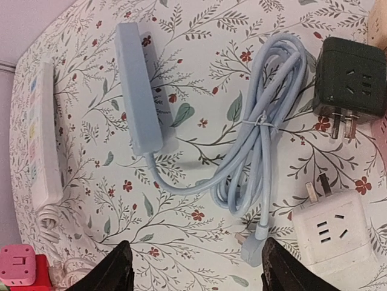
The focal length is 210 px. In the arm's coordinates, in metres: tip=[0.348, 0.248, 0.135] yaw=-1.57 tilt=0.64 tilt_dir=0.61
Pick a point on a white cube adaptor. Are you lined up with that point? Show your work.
White cube adaptor: pixel (332, 233)
Spot straight below the gripper: (236, 208)
Gap right in the picture: about 0.080 m
Gap up in the picture: about -0.012 m
Picture right, in the arm's axes = (cos(yaw), sin(yaw)) = (cos(-1.57), sin(-1.57)) = (0.001, -1.000)
Picture up, in the arm's axes = (-sin(yaw), cos(yaw)) = (1.000, 0.001)
Move = gap right * picture right + gap up * picture up = 0.080 * (0.001, -1.000) + (-0.012) * (1.000, 0.001) = (-0.012, -0.080) m
Target = tip + move = (0.348, 0.248) + (-0.012, -0.080) = (0.336, 0.168) m
Distance to move = sqrt((-0.012)^2 + (-0.080)^2) = 0.081 m
Lined up (within 0.02 m)? 0.081 >= 0.02, so no
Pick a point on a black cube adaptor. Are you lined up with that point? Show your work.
Black cube adaptor: pixel (351, 73)
Spot straight below the gripper: (236, 208)
Gap right in the picture: about 0.101 m
Gap up in the picture: about 0.104 m
Picture right, in the arm's axes = (cos(yaw), sin(yaw)) = (cos(-1.57), sin(-1.57)) = (0.001, -1.000)
Picture up, in the arm's axes = (-sin(yaw), cos(yaw)) = (1.000, 0.001)
Move = gap right * picture right + gap up * picture up = 0.101 * (0.001, -1.000) + 0.104 * (1.000, 0.001) = (0.104, -0.101) m
Target = tip + move = (0.348, 0.248) + (0.104, -0.101) = (0.452, 0.147) m
Distance to move = sqrt(0.104^2 + (-0.101)^2) = 0.145 m
Lined up (within 0.02 m)? 0.145 >= 0.02, so no
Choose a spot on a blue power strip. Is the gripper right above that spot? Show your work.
Blue power strip: pixel (137, 91)
Spot straight below the gripper: (236, 208)
Gap right in the picture: about -0.097 m
Gap up in the picture: about 0.119 m
Picture right, in the arm's axes = (cos(yaw), sin(yaw)) = (cos(-1.57), sin(-1.57)) = (0.001, -1.000)
Picture up, in the arm's axes = (-sin(yaw), cos(yaw)) = (1.000, 0.001)
Move = gap right * picture right + gap up * picture up = -0.097 * (0.001, -1.000) + 0.119 * (1.000, 0.001) = (0.119, 0.097) m
Target = tip + move = (0.348, 0.248) + (0.119, 0.097) = (0.467, 0.345) m
Distance to move = sqrt(0.119^2 + 0.097^2) = 0.154 m
Lined up (within 0.02 m)? 0.154 >= 0.02, so no
